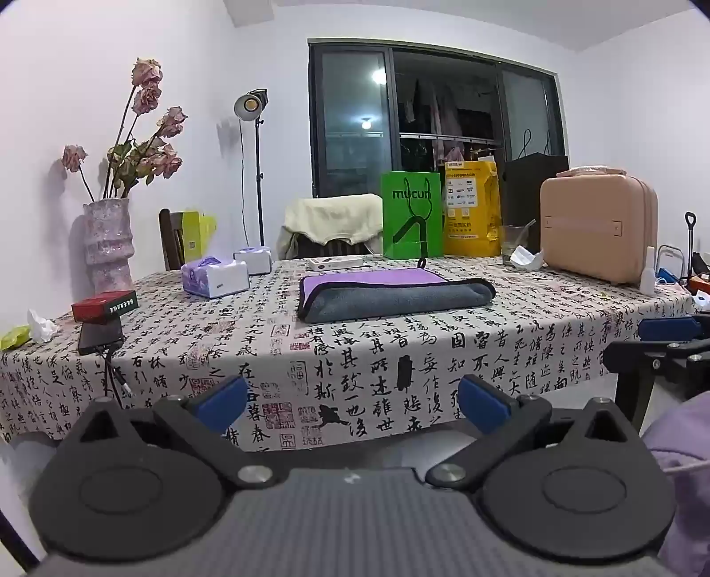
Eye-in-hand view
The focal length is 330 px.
<question>camera-to-spot at pixel (74,321) minus camera-to-table at (488,337)? (in metres)</question>
<answer>0.099 meters.</answer>
<question>How much is the distance from the spot at pixel (237,52) to the spot at pixel (330,122)? (in metres)</question>
<answer>0.969 meters.</answer>
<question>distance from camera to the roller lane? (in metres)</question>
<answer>No roller lane in view, so I can't say.</answer>
